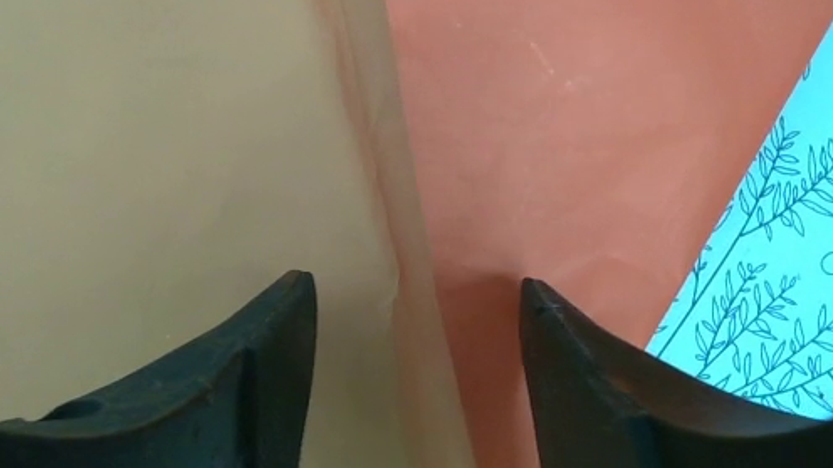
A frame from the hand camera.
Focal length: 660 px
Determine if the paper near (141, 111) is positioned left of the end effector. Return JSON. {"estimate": true}
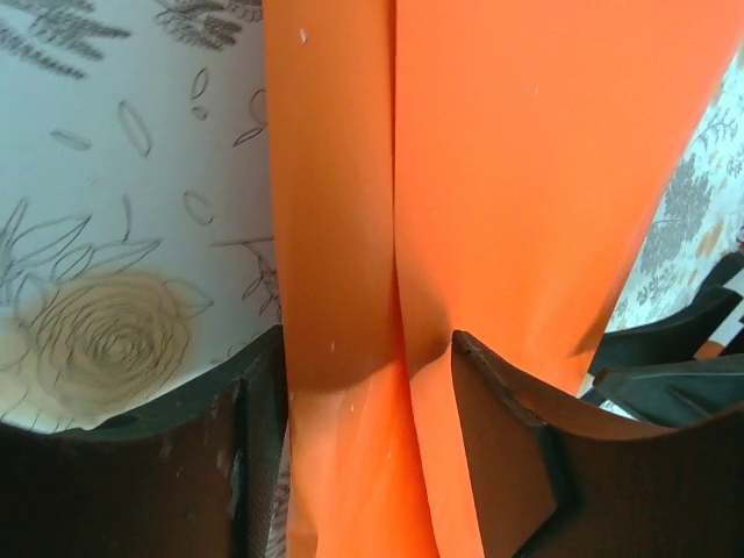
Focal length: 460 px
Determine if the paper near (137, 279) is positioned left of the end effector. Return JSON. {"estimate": true}
